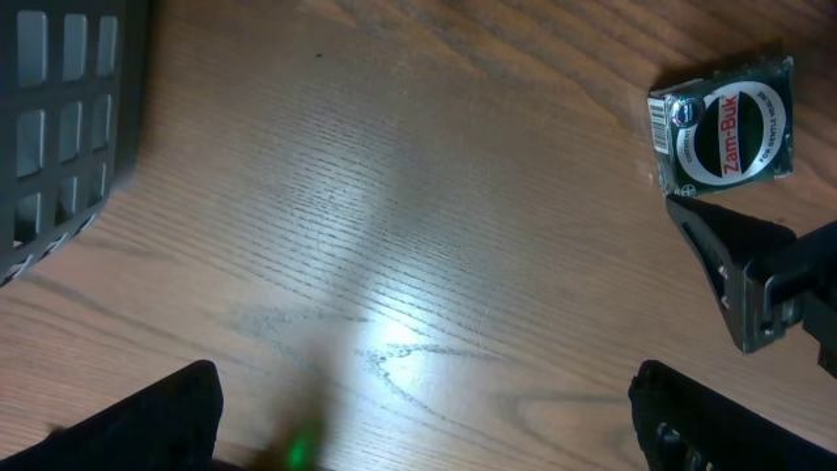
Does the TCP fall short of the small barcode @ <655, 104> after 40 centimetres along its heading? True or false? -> False.
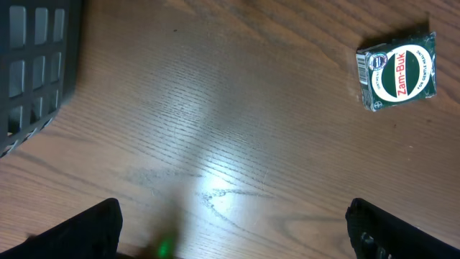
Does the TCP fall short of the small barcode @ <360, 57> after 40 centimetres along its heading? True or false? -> False.
